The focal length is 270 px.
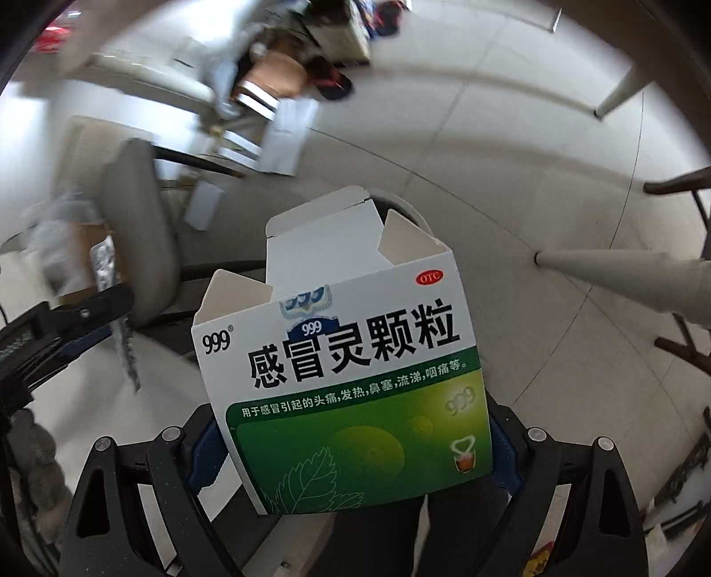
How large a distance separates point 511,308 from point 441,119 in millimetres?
515

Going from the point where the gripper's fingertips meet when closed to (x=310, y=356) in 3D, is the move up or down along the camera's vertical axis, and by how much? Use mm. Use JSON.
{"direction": "up", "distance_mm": 21}

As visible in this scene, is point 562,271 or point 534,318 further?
point 534,318

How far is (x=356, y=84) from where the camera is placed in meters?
0.610

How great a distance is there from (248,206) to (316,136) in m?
0.296

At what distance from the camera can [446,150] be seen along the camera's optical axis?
583 millimetres

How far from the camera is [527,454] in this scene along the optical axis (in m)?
0.063

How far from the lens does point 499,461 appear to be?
71 mm

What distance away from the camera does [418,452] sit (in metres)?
0.076

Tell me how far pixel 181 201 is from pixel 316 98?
0.638m

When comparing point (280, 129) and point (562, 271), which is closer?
point (562, 271)

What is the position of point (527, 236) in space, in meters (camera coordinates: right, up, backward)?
(0.424, 0.159, -0.558)

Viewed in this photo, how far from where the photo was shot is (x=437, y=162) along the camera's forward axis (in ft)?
1.955

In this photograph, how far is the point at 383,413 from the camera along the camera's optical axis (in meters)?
0.077

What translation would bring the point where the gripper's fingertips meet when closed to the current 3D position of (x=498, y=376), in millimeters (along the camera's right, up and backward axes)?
(378, -157, -497)

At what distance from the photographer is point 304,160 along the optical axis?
2.278 feet

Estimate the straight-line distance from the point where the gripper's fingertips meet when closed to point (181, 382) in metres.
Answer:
0.469

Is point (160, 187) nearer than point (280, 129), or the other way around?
point (160, 187)

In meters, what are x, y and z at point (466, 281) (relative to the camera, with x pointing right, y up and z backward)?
(0.275, 0.050, -0.622)

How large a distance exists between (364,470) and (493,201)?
668mm

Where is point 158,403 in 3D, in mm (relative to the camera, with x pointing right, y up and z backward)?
(-348, -183, -378)

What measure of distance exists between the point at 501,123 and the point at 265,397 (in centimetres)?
77.6

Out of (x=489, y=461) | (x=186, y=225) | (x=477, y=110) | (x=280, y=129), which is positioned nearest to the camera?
(x=489, y=461)

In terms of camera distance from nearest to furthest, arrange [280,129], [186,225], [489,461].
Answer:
[489,461] → [280,129] → [186,225]

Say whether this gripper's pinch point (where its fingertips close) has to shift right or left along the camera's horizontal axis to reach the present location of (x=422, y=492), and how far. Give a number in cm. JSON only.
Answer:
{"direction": "right", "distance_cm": 2.3}

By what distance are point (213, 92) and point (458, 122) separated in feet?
2.313

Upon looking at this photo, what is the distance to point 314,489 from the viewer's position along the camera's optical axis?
7.8 cm
